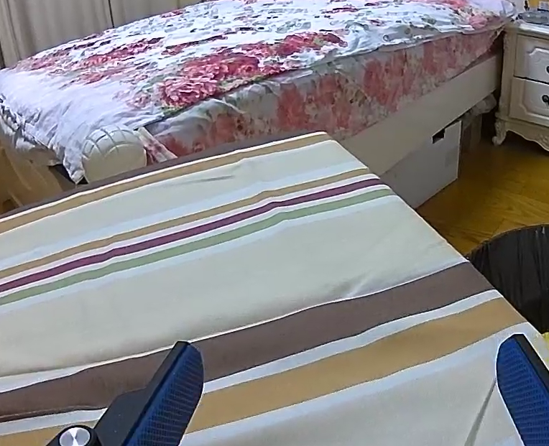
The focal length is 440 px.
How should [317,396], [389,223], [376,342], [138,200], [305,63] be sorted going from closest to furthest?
[317,396] → [376,342] → [389,223] → [138,200] → [305,63]

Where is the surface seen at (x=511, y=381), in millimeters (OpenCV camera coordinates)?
(59, 41, 96)

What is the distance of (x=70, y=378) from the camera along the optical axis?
23.5cm

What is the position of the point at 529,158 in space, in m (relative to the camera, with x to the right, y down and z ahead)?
(1.058, -0.281, 1.617)

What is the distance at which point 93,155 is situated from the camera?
1.786 feet

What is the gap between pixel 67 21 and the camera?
8.105 ft

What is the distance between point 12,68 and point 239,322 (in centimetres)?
174.7

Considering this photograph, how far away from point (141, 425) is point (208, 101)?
670 millimetres

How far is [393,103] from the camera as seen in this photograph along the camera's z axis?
1082 millimetres

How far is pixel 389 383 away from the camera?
7.97 inches

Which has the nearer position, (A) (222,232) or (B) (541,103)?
(A) (222,232)

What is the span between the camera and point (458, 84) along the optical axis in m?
1.355

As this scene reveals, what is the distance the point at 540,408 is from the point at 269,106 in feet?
2.476

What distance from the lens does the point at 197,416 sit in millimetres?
205

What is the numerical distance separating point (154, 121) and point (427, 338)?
547mm

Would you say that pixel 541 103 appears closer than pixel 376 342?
No

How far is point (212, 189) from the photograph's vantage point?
396 mm
